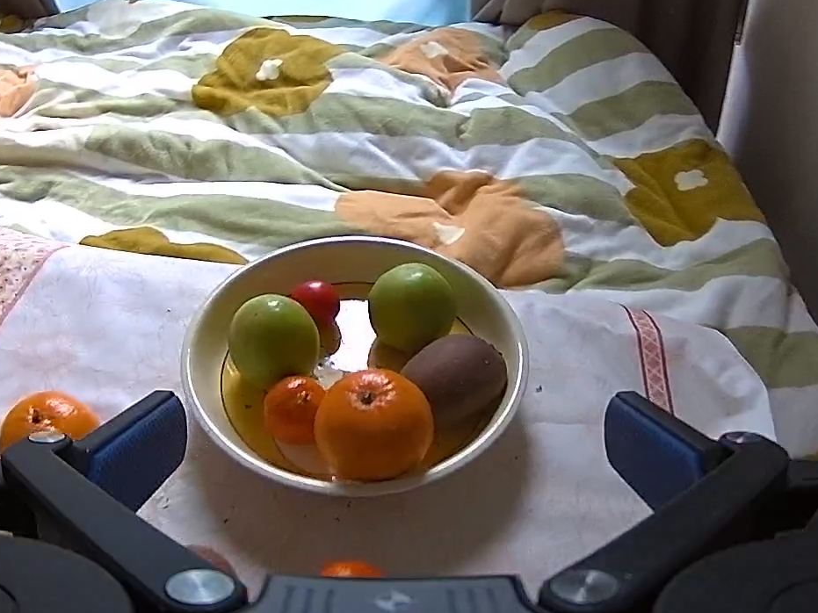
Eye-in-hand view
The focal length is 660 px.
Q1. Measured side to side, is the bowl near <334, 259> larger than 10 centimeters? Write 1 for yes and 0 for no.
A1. 1

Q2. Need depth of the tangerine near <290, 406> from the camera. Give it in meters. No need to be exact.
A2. 0.33 meters

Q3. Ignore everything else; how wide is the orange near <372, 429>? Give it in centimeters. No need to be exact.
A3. 6 centimeters

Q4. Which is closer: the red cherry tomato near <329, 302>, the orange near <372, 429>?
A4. the orange

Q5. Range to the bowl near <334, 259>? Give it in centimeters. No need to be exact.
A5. 44 centimeters

